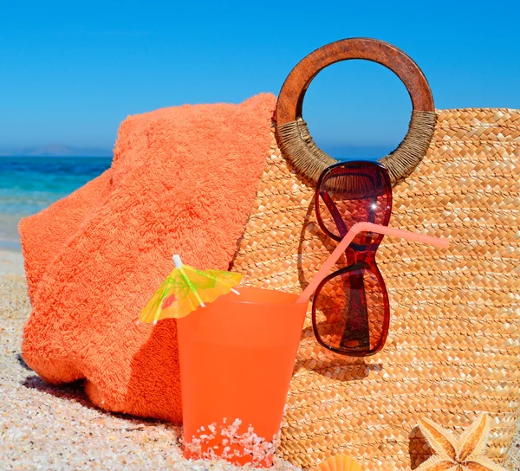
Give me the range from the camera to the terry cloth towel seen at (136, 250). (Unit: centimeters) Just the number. 68.2
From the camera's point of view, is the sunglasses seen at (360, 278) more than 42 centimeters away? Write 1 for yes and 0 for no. 1
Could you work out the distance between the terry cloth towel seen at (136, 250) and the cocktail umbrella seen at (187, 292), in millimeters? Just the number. 112
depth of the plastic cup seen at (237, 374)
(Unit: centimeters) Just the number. 59.6
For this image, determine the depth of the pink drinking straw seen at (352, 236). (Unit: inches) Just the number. 23.9
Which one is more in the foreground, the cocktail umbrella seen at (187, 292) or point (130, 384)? cocktail umbrella seen at (187, 292)
